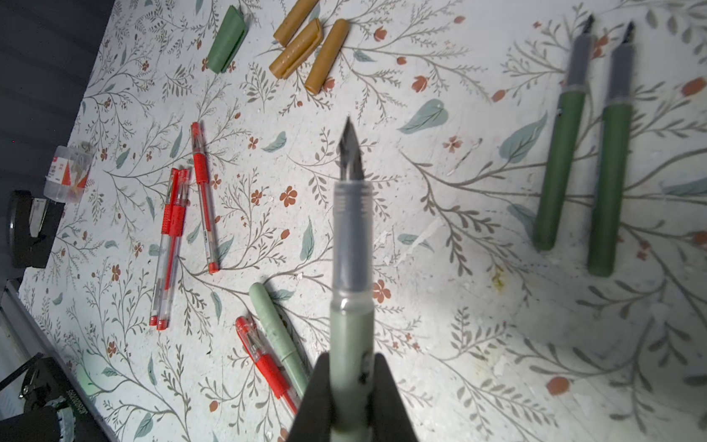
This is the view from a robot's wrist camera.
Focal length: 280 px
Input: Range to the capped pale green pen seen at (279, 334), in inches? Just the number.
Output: 8.2
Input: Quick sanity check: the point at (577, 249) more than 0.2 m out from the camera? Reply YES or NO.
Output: NO.
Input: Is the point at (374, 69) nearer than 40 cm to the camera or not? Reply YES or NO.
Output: YES.
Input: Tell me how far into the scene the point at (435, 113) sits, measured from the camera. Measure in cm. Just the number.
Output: 19.0
